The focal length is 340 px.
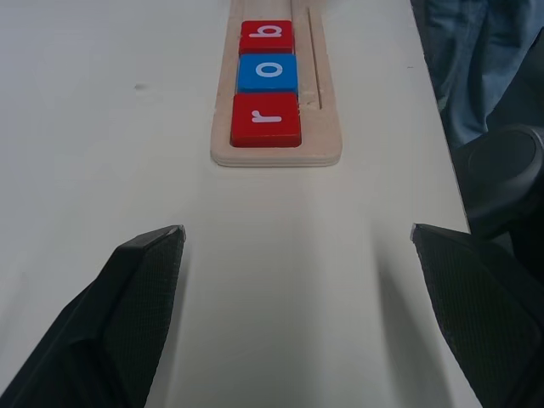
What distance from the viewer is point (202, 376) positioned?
103 mm

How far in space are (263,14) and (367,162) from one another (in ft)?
0.462

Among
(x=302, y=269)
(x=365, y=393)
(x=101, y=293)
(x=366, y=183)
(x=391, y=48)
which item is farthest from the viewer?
(x=391, y=48)

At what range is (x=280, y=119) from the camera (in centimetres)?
15.4

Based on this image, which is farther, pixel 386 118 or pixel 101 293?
pixel 386 118

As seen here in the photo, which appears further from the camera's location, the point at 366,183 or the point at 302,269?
the point at 366,183

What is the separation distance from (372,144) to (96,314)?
13.6cm

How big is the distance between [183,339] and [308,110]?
0.116 m

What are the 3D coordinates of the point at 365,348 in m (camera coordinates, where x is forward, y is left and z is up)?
(0.108, -0.031, -0.047)

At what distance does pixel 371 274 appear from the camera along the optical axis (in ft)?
0.401

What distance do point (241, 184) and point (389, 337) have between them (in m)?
0.083

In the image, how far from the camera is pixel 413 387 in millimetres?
101

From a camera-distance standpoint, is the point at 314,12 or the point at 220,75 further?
the point at 314,12

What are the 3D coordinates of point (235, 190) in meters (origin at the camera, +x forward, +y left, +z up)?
(0.144, 0.015, 0.006)

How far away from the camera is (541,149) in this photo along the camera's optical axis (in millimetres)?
284

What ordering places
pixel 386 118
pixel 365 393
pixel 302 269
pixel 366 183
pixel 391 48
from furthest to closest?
pixel 391 48, pixel 386 118, pixel 366 183, pixel 302 269, pixel 365 393

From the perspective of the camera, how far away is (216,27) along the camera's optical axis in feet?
0.729

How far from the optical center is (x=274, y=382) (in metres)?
0.103

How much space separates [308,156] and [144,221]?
7.5 centimetres

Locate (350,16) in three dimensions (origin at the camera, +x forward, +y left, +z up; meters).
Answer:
(0.227, -0.054, 0.129)

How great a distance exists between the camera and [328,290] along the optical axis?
0.119 metres

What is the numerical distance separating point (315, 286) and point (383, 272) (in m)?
0.026

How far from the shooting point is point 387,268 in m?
0.123
